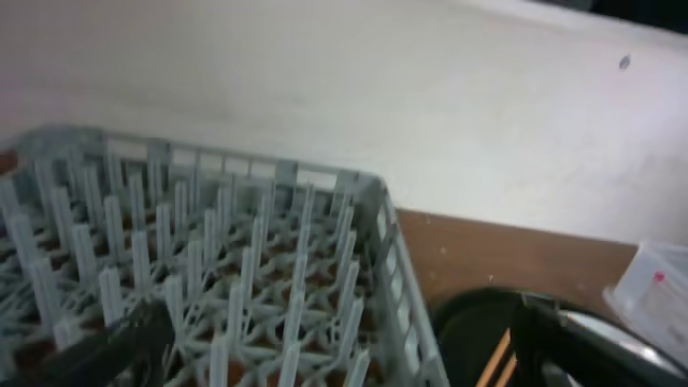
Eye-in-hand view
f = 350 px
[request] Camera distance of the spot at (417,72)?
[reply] The spot at (417,72) has a depth from the camera of 56.6 cm.
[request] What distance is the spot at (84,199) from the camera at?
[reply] Looking through the camera, the spot at (84,199) is about 44.7 cm away.
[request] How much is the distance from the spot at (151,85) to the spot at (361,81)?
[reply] The spot at (361,81) lies at a distance from the spot at (151,85) of about 33.9 cm.
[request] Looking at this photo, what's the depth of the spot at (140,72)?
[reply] The spot at (140,72) sits 54.7 cm from the camera.
